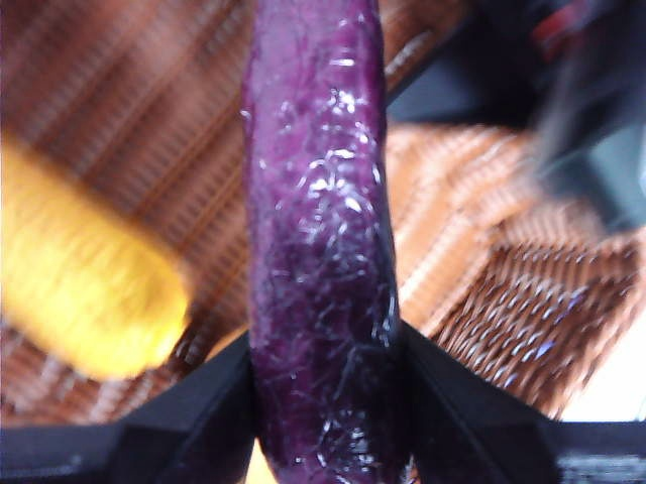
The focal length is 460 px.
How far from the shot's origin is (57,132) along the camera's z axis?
0.197 metres

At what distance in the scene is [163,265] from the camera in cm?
18.3

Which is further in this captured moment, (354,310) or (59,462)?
(354,310)

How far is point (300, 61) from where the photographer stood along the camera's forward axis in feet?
0.301

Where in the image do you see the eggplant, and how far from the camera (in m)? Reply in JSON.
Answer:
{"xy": [318, 232], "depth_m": 0.090}

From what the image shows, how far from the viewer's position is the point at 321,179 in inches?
3.57

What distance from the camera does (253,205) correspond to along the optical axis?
0.311 feet

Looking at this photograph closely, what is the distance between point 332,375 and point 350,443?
1.4 cm

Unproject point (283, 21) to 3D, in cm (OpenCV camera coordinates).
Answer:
(-1.0, -4.5, 9.3)

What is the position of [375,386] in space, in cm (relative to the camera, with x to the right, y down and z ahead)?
(0.9, 2.9, 9.3)

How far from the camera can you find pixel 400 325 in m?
0.100

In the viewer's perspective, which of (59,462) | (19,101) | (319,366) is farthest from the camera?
(19,101)

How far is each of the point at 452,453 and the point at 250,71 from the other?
0.268 feet

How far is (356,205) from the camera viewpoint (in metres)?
0.092

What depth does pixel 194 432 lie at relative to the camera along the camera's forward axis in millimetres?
63

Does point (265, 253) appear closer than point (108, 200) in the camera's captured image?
Yes

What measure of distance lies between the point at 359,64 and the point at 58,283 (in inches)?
5.48
